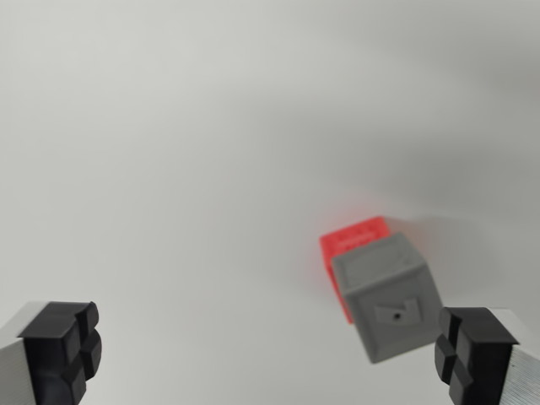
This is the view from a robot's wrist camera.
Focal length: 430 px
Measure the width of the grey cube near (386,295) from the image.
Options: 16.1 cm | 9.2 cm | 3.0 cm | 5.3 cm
5.3 cm
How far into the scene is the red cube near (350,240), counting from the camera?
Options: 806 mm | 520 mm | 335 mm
335 mm
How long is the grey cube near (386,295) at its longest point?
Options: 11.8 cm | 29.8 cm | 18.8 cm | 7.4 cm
7.4 cm
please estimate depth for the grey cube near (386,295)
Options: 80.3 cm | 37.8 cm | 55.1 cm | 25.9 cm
25.9 cm
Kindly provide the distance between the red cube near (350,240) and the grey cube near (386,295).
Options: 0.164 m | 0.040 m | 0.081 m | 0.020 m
0.081 m
